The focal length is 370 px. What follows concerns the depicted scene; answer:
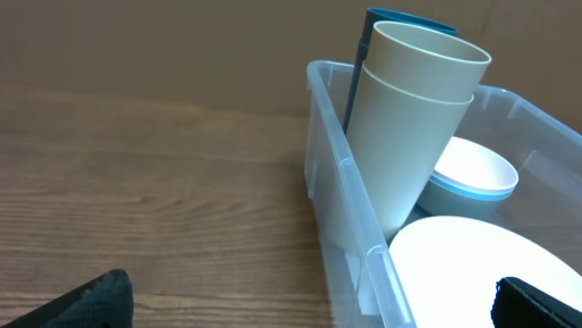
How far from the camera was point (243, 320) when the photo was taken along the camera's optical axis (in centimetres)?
28.1

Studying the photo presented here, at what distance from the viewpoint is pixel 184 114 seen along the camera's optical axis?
22.55 inches

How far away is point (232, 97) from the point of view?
606 mm

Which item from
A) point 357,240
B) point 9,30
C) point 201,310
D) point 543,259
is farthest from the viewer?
point 9,30

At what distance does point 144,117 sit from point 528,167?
1.672 feet

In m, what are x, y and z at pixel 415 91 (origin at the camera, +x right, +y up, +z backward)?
(0.085, 0.050, -0.246)

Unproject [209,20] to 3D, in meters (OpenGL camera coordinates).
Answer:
(-0.118, 0.208, -0.541)

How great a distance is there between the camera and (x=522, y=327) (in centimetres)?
8.0

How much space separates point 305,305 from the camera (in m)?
0.30

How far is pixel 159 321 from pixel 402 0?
522 mm

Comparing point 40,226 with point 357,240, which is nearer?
point 357,240

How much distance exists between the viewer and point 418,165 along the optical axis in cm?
28.6

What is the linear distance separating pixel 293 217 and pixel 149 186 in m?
0.16

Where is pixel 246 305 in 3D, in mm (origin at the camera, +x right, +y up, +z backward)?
(-34, -111, -293)

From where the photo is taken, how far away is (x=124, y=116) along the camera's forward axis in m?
0.54

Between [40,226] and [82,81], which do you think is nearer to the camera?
[40,226]

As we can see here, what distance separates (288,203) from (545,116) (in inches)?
12.17

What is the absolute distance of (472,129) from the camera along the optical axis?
478 mm

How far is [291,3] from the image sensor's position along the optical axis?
0.54 m

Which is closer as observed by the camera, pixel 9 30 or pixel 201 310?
pixel 201 310

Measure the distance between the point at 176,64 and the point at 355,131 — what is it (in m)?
0.38

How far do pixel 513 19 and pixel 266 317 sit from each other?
589mm

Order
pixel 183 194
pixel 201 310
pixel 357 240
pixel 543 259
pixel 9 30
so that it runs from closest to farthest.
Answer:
pixel 357 240, pixel 201 310, pixel 543 259, pixel 183 194, pixel 9 30
